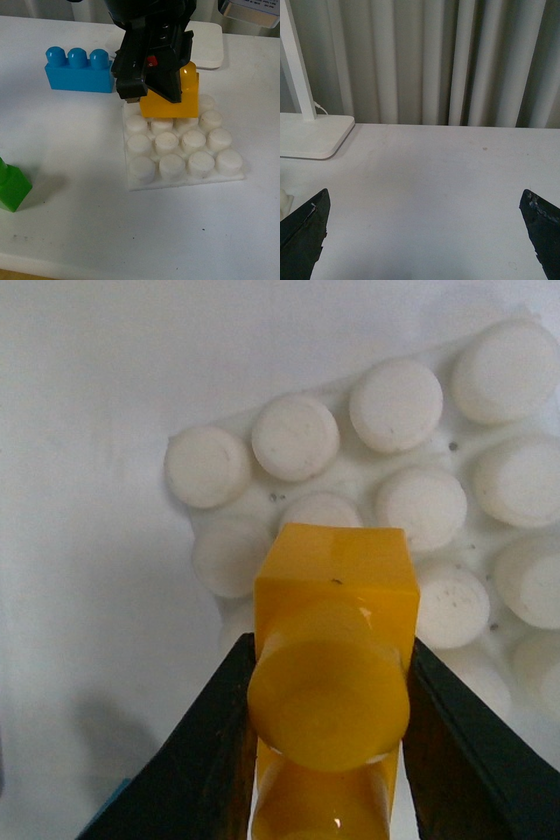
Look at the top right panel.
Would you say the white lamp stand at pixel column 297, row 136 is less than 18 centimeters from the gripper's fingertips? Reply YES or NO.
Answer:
NO.
